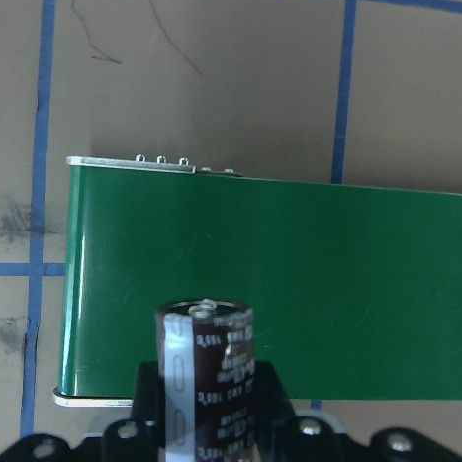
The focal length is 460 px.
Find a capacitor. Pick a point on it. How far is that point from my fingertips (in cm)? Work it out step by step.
Where the fingertips would meet: pixel (203, 390), depth ≈ 16.0 cm
Capacitor: pixel (206, 333), depth ≈ 13.4 cm
Ahead = object depth - fingertip depth = 13.4 - 16.0 = -2.6 cm
Right of the fingertips ≈ -0.1 cm
Down from the fingertips ≈ -2.6 cm
Straight-line distance = √(ahead² + right² + down²) = √((-2.6)² + (-0.1)² + (-2.6)²) = 3.7 cm
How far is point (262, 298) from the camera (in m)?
0.310
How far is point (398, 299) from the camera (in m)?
0.323
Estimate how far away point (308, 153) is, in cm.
38.1
